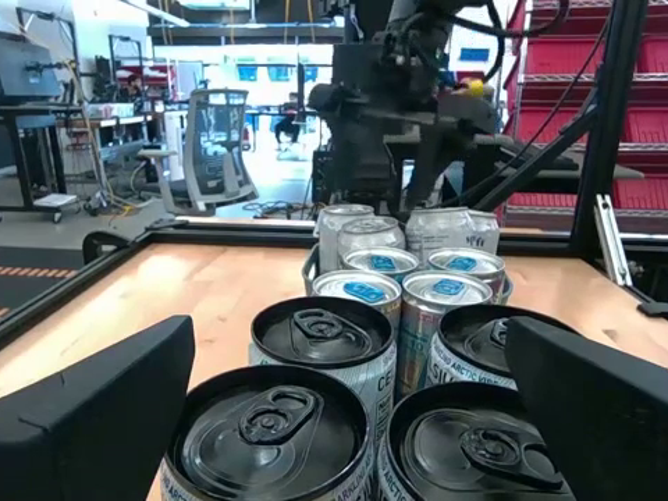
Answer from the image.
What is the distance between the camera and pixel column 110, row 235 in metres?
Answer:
0.759 meters
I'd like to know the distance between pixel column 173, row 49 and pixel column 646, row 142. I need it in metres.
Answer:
4.608 meters
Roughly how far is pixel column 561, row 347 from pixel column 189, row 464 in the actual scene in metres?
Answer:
0.094 meters
